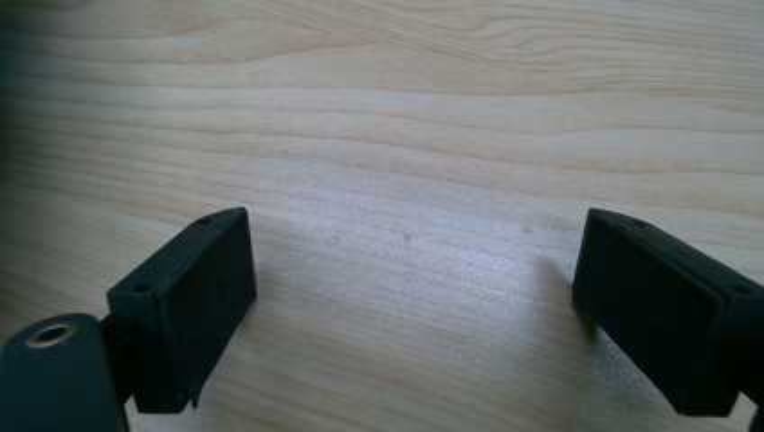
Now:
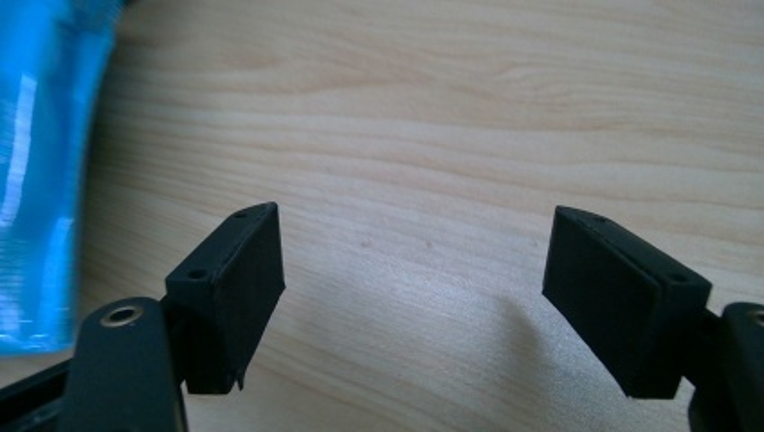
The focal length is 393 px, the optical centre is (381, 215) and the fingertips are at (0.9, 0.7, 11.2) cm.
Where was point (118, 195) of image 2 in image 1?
[24, 199]
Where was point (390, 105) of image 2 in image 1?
[352, 72]
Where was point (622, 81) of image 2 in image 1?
[614, 34]
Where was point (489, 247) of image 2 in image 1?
[476, 237]
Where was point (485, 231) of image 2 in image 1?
[471, 218]
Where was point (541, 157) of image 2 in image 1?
[529, 127]
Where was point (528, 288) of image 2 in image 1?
[524, 284]
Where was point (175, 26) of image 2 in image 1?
out of view
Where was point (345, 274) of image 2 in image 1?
[310, 281]
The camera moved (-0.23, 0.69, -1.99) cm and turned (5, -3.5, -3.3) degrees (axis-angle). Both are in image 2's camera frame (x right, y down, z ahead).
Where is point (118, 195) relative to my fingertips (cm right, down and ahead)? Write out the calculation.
In image 1: (24, 199)
Lens distortion: small
Without the rotation = (24, 199) rotated by (-5, 3.5, 3.3) degrees = (67, 214)
Disparity in x = 67 - 118 = -51 px
Pixels from centre = 67 - 381 = -314 px
Depth = (focal length * move right - pixels from centre * move ahead) / disparity = (393 * (-0.23) - (-314) * (-1.99)) / (-51) = (-90.39 - 624.86) / (-51) = -715.25 / (-51) = 14.0 cm
Right of the camera = (x - centre x) * depth / focal length = (118 - 381) * 14.0 / 393 = -9.4 cm
Down from the camera = (y - centre y) * depth / focal length = (195 - 215) * 14.0 / 393 = -0.7 cm
Offset = (right, down, depth) - fingertips = (-9.4, -0.7, 14.0) - (0.9, 0.7, 11.2) = (-10.3, -1.4, 2.8) cm
Would the fingertips close on that exact spot? no
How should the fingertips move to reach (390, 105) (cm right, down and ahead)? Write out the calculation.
In image 1: (352, 72)
Lens distortion: small
Without the rotation = (352, 72) rotated by (-5, 3.5, 3.3) degrees = (384, 109)
Disparity in x = 384 - 390 = -6 px, too small to triangulate
Depth ≈ 15.8 cm
Right of the camera = (x - centre x) * depth / focal length = (390 - 381) * 15.8 / 393 = 0.4 cm
Down from the camera = (y - centre y) * depth / focal length = (105 - 215) * 15.8 / 393 = -4.4 cm
Offset = (right, down, depth) - fingertips = (0.4, -4.4, 15.8) - (0.9, 0.7, 11.2) = (-0.5, -5.1, 4.6) cm
Would the fingertips close on that exact spot? no
